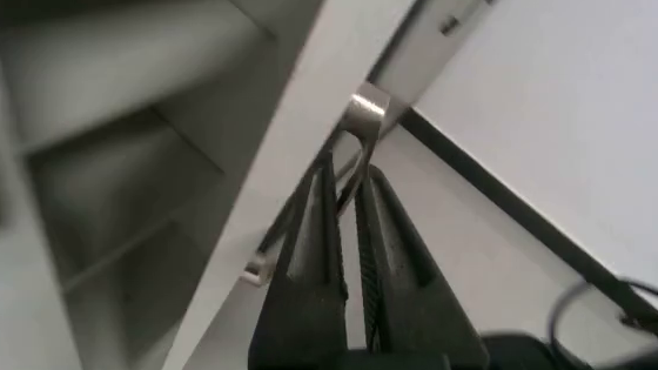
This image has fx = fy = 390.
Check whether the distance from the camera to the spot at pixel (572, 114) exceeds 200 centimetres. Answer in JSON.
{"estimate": false}
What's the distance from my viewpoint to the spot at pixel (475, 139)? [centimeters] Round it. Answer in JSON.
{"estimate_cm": 124}
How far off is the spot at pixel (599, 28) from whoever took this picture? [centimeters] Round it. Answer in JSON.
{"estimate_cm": 96}
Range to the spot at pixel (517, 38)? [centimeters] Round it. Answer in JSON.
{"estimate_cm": 106}
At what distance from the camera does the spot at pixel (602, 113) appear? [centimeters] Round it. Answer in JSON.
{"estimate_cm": 105}
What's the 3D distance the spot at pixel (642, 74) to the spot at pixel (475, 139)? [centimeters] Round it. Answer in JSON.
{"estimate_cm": 43}
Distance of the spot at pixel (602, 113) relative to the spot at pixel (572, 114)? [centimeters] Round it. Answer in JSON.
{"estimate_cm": 7}
